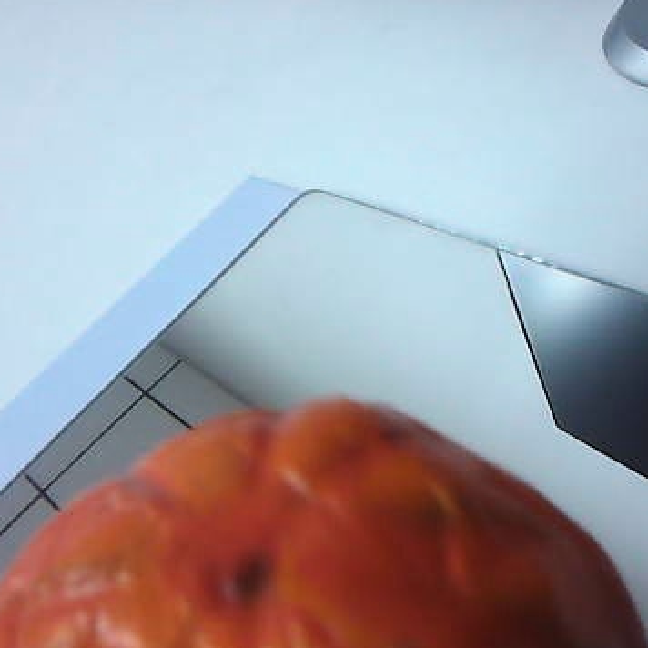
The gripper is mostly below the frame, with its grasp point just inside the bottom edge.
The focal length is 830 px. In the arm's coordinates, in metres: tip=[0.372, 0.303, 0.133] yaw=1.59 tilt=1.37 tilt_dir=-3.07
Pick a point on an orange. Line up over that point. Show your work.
Orange: at (299, 603)
Going straight down, the gripper lands at: (340, 630)
Gap right in the picture ≈ 0.009 m (as if seen from straight overhead; perspective puts the point's pixel left of the landing spot)
Gap up in the picture ≈ -0.012 m (as if seen from straight overhead; perspective puts the point's pixel above the landing spot)
Picture right, in the arm's axes = (cos(yaw), sin(yaw)) = (cos(1.59), sin(1.59)) = (-0.019, 1.000)
Picture up, in the arm's axes = (-sin(yaw), cos(yaw)) = (-1.000, -0.019)
Move = gap right * picture right + gap up * picture up = 0.009 * (-0.019, 1.000) + (-0.012) * (-1.000, -0.019) = (0.012, 0.009) m
Target = tip + move = (0.372, 0.303) + (0.012, 0.009) = (0.384, 0.312) m
Length of the move = sqrt(0.012^2 + 0.009^2) = 0.015 m
Lined up before moving (within 0.02 m)? 0.015 < 0.02, so yes
